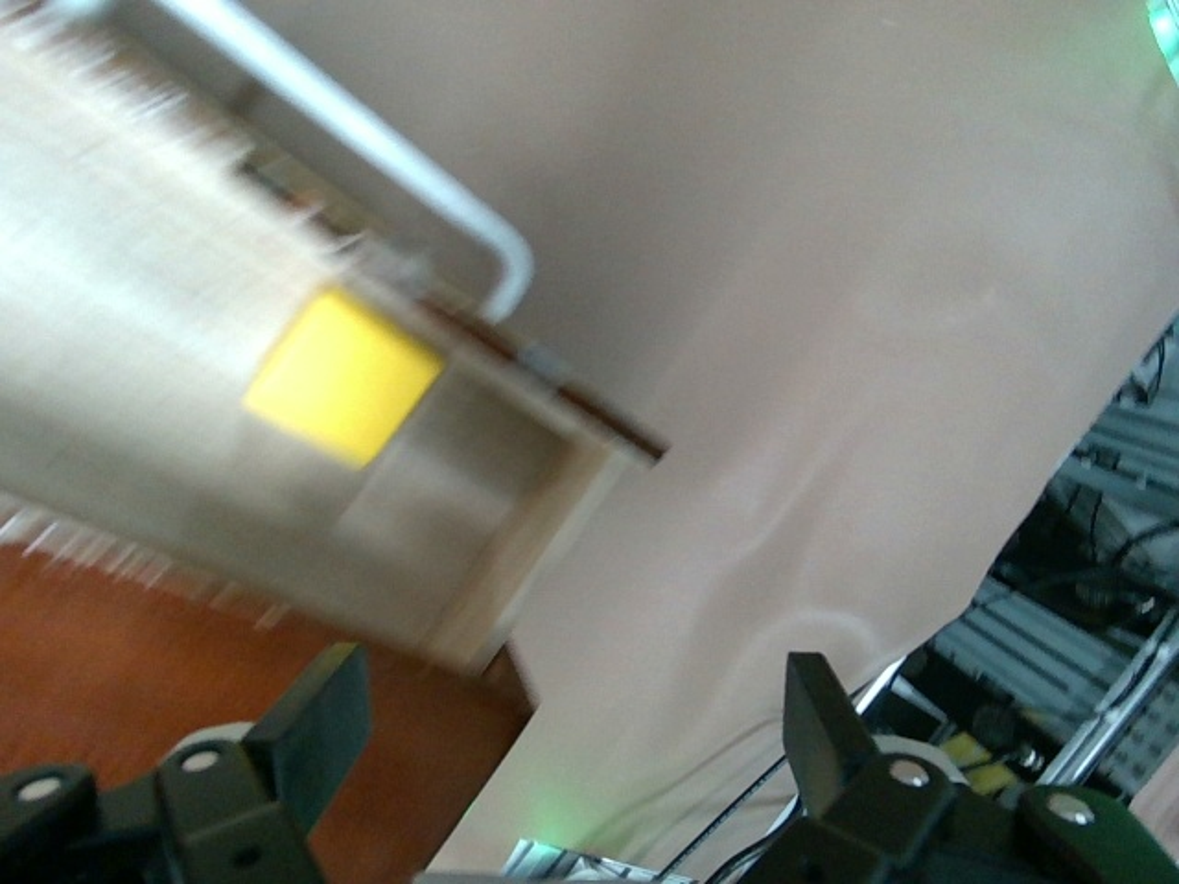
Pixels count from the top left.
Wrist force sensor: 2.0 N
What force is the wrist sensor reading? The wrist force sensor reads 2.0 N.
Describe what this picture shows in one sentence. A tilted, blurry view past two dark gripper fingers shows a pale box-like object with a yellow square on it, a reddish-brown surface, a plain light wall or sheet, and metal framing with cables at the right.
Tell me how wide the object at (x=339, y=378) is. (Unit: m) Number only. 0.053
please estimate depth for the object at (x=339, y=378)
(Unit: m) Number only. 0.268
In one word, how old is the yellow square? Unknown
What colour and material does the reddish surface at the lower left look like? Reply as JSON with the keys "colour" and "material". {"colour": "reddish brown", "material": "wood"}
